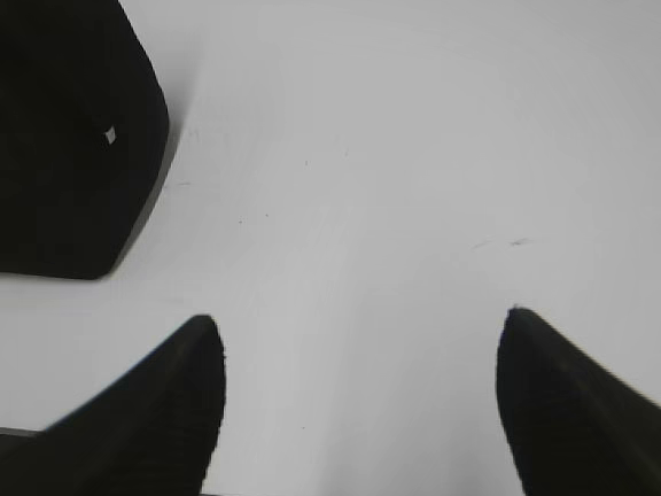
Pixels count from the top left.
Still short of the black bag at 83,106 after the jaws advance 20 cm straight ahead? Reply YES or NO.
YES
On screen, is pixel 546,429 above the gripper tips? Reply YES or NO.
NO
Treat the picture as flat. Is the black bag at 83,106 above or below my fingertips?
above
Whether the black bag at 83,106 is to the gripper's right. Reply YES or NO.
NO
